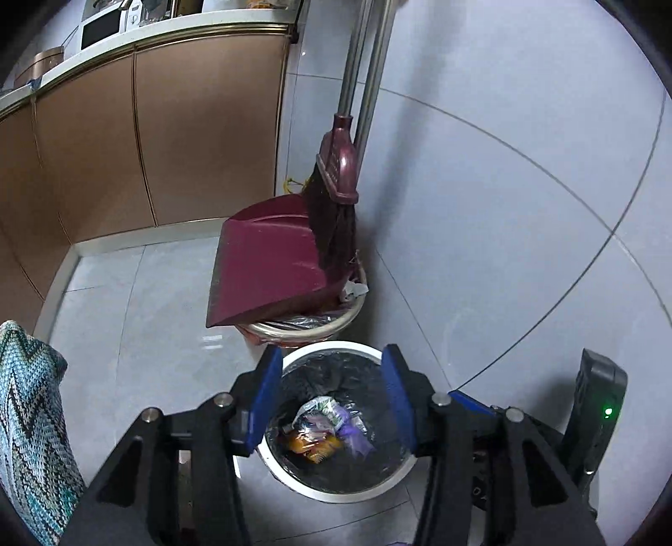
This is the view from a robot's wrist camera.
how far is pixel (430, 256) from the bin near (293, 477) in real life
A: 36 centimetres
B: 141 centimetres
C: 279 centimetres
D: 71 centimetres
A
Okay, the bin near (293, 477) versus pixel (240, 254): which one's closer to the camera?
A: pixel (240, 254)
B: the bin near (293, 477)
B
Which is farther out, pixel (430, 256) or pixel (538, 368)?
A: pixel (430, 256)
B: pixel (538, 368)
A
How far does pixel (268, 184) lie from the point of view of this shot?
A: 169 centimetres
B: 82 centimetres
B
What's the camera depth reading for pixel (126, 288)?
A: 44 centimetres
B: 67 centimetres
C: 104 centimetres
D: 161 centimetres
B
